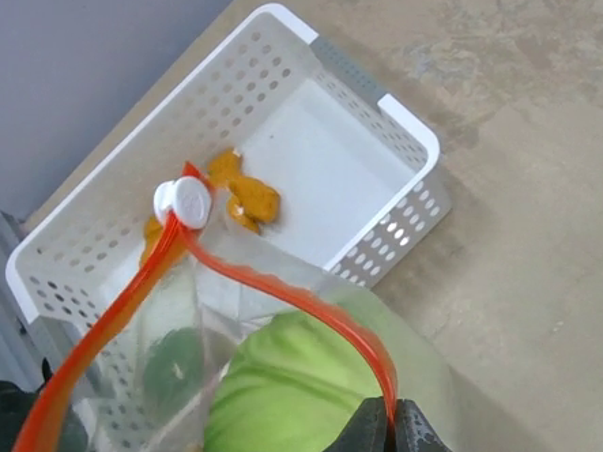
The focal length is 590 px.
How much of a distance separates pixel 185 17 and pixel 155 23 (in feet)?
0.101

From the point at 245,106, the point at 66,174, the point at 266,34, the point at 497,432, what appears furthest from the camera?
the point at 66,174

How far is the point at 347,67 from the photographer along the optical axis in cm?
42.0

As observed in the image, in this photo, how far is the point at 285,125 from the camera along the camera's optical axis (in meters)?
0.532

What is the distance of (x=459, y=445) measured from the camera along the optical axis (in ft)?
1.205

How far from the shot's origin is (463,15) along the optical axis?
0.494 metres

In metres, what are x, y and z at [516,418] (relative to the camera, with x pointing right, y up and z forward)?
(0.140, -0.126, 0.363)

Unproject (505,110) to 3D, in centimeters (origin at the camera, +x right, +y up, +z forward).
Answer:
(15.8, 9.0, 44.5)

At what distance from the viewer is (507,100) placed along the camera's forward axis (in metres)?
0.448

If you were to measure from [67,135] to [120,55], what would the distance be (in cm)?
9.8

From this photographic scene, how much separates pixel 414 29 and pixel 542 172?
0.591 ft

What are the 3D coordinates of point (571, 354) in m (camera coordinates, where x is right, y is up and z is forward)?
(0.177, -0.084, 0.361)

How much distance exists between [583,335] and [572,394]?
3.9 centimetres

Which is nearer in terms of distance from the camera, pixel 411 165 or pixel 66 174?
pixel 411 165

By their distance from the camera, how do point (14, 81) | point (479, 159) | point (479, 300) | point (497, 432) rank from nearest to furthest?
1. point (497, 432)
2. point (479, 300)
3. point (479, 159)
4. point (14, 81)

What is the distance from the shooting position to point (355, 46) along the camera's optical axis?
1.747 ft

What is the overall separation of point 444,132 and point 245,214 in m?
0.172

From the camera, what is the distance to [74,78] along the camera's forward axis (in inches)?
24.09

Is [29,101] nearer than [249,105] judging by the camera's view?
No

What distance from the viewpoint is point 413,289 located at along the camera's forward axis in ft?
1.401

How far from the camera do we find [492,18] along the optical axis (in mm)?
481

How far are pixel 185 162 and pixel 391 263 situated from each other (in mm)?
205

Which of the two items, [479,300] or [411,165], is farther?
[411,165]
